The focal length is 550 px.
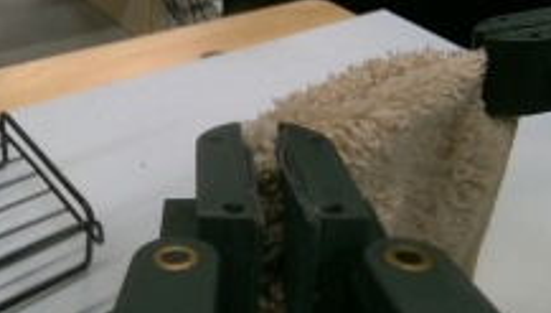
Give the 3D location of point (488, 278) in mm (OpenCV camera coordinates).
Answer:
(132, 76, 368)

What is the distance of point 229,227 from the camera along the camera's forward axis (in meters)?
0.078

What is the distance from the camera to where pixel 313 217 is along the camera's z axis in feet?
0.262

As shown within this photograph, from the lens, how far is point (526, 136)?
526mm

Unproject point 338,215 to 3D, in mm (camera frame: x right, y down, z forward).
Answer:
(8, 8, 78)

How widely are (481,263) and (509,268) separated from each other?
1.8 cm

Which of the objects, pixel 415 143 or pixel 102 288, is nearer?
pixel 415 143

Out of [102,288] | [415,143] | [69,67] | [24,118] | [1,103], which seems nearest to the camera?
[415,143]

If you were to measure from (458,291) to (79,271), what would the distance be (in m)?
0.272

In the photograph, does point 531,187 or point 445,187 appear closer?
point 445,187

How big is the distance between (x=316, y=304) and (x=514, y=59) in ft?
0.368

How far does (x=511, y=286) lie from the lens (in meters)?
0.367

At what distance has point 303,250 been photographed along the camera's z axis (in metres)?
0.083

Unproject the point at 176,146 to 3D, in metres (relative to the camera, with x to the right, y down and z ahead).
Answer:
(-0.075, -0.008, 0.409)

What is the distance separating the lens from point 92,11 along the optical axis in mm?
1941

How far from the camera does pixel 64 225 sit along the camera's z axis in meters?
0.325

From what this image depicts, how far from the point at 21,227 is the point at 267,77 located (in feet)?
0.912

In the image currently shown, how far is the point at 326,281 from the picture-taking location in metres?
0.080

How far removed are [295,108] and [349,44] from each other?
49.9 cm

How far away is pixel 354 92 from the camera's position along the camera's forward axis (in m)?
0.150

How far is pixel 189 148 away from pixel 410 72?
0.266m

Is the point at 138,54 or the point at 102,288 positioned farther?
the point at 138,54

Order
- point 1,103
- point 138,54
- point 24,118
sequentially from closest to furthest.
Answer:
point 24,118
point 1,103
point 138,54
